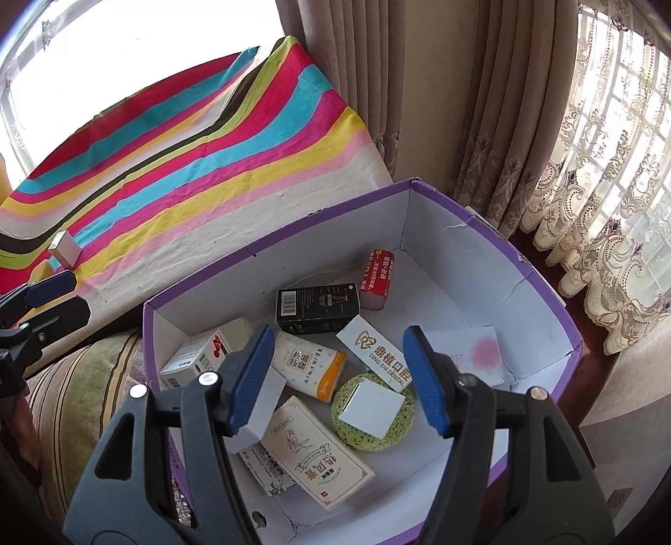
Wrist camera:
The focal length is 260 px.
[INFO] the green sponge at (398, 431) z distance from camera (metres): 0.194
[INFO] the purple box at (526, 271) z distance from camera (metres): 0.185
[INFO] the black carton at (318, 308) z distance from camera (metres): 0.251
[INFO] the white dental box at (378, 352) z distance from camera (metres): 0.215
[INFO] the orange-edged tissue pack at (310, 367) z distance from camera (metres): 0.225
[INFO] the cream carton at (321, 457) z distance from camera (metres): 0.156
